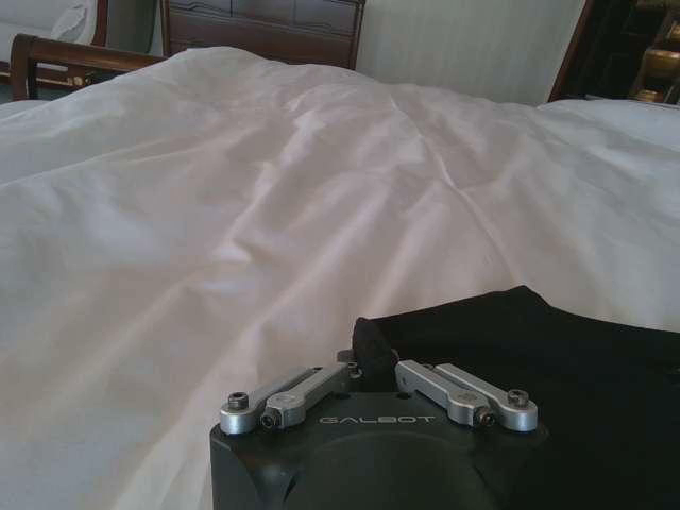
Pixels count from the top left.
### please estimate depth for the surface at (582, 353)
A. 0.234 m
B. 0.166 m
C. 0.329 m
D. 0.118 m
A. 0.234 m

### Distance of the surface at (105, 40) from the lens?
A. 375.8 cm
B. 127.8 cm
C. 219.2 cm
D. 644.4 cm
C. 219.2 cm

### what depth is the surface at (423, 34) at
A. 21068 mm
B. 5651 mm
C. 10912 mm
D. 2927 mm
D. 2927 mm

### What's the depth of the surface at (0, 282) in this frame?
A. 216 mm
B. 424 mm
A. 216 mm

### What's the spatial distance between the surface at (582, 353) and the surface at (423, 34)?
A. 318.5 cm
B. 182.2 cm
A. 318.5 cm

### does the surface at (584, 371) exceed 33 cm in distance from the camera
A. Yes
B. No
B. No

